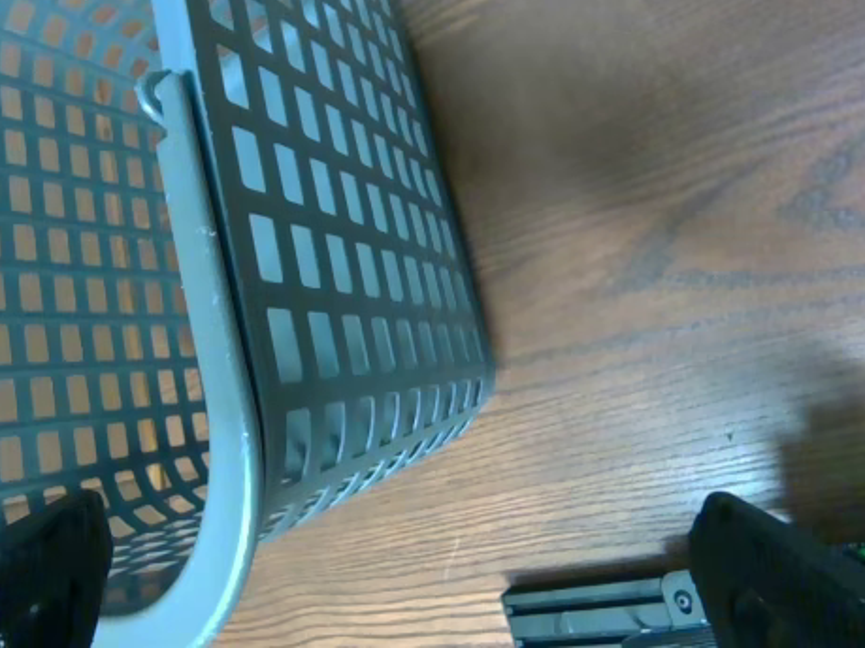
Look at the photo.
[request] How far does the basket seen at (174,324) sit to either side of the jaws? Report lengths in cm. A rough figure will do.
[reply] Left 17 centimeters.
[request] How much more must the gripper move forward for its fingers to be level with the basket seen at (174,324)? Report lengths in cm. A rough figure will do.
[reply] 36 centimeters.
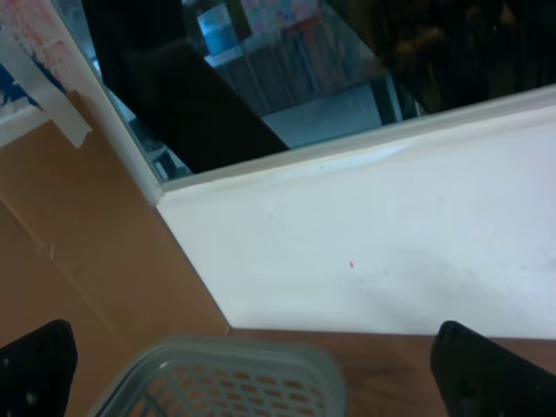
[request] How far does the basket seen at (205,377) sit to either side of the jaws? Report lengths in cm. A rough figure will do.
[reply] Left 6 centimeters.
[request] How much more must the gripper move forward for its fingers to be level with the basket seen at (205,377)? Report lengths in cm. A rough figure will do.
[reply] 27 centimeters.
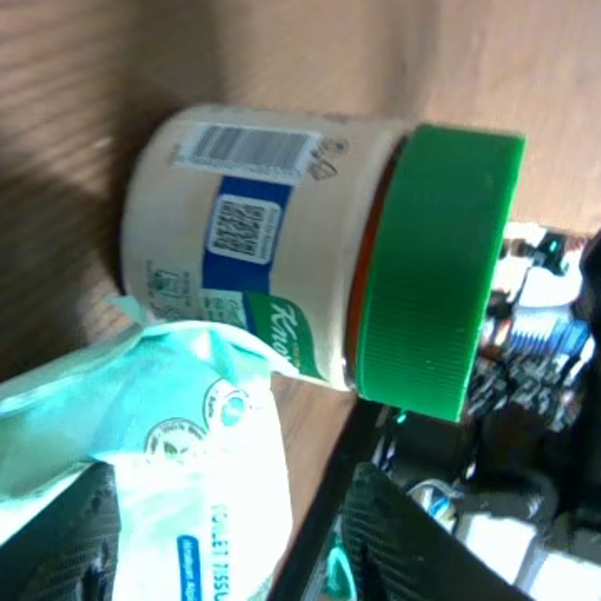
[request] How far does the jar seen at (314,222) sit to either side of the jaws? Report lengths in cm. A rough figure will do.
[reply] Right 2 centimeters.
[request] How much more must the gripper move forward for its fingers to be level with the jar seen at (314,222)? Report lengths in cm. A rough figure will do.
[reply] 3 centimeters.
